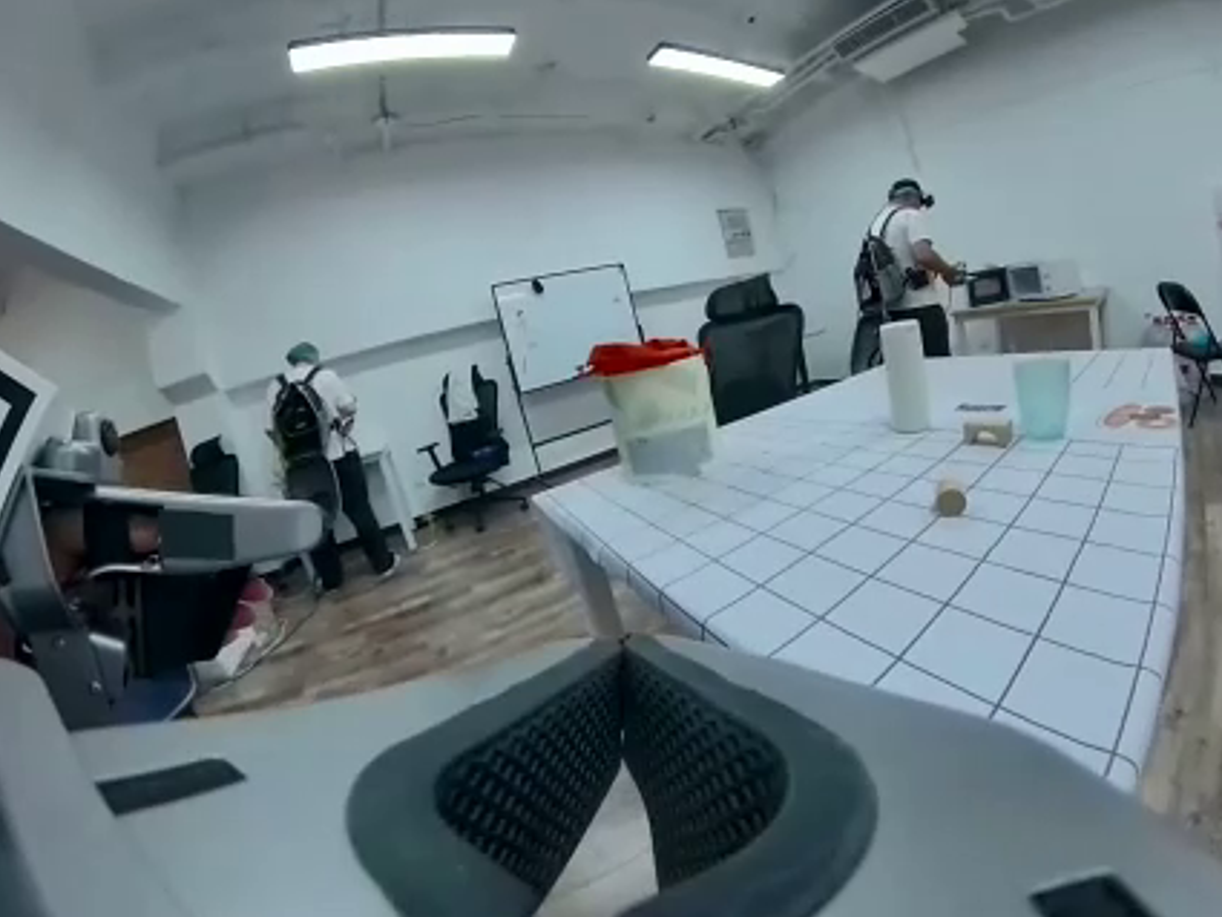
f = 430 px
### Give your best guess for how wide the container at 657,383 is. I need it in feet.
0.5 ft.

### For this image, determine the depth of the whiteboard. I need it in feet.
11.5 ft.

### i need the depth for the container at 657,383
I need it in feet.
2.2 ft.

